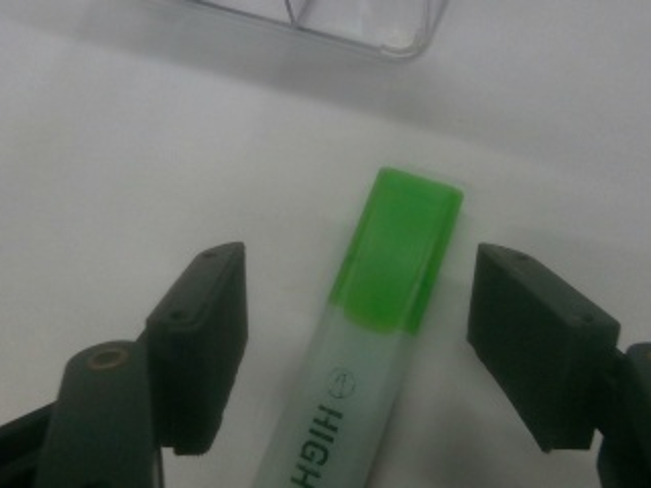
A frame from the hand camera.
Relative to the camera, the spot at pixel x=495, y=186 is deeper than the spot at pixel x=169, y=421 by 6 cm.
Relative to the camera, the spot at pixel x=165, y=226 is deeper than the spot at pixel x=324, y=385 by 3 cm.
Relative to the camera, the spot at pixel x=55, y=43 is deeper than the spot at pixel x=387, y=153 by 3 cm.
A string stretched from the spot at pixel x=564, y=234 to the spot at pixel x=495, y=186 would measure 2 cm.
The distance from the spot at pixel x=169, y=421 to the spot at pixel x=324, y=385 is 4 cm.
